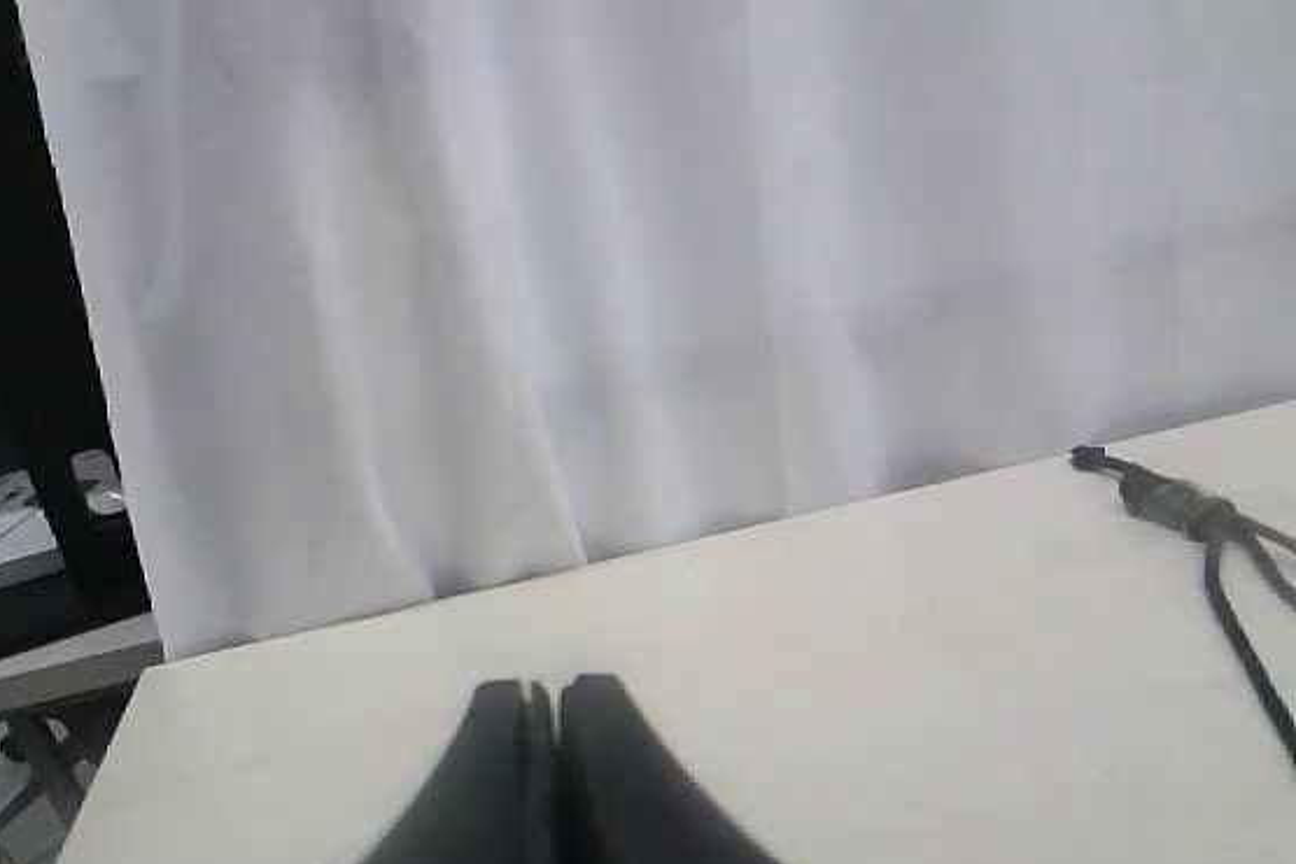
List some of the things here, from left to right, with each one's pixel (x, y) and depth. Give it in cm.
- white curtain: [392, 303], 64.3 cm
- black cable: [1269, 697], 46.3 cm

